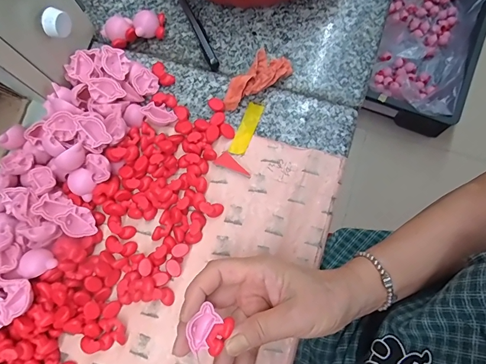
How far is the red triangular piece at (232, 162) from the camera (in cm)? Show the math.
Opposite edges: (213, 161), (250, 175)
Physical size ≈ 4.1 cm
Apparent size = √((250 − 213)² + (175 − 161)²) = 40 px
Focal length ≈ 350 px
Distance = focal length × physical size ÷ apparent size = 350 × 4.1 ÷ 40 = 35.9 cm
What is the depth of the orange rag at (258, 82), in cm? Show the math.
Opposite edges: (223, 103), (290, 61)
Physical size ≈ 8.4 cm
Apparent size = √((290 − 223)² + (103 − 61)²) = 79 px
Distance = focal length × physical size ÷ apparent size = 350 × 8.4 ÷ 79 = 37.2 cm
